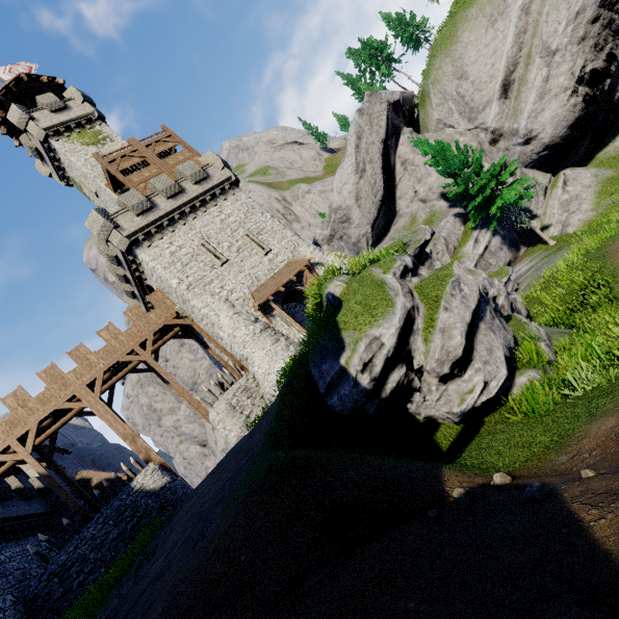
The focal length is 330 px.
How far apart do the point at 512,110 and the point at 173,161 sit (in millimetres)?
30092

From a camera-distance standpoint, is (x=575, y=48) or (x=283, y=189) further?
(x=283, y=189)

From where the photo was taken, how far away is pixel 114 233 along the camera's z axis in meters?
22.7

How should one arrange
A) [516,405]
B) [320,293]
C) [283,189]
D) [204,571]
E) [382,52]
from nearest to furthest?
[204,571], [516,405], [320,293], [382,52], [283,189]

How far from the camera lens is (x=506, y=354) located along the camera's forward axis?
806 centimetres

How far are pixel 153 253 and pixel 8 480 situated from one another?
1813cm

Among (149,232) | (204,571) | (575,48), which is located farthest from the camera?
(575,48)

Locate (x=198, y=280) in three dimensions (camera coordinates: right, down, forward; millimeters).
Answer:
(-7590, -1984, 23020)

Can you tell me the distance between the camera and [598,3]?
24.7 meters

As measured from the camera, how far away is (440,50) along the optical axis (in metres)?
33.9

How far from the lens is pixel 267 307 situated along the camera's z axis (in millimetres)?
23265

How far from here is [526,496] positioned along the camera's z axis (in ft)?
13.5

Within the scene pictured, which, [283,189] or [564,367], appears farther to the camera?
[283,189]

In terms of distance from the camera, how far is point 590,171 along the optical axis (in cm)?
2895

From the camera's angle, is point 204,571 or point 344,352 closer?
point 204,571

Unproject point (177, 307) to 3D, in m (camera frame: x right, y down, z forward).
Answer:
(-9.79, -0.15, 25.00)

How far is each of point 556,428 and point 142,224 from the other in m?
25.1

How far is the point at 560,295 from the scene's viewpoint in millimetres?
16394

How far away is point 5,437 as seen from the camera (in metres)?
19.1

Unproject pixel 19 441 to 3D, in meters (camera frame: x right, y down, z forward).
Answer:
(-16.64, 7.59, 19.44)

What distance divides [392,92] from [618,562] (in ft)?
133

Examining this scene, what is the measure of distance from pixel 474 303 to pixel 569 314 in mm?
9539

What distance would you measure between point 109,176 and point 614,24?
134 ft
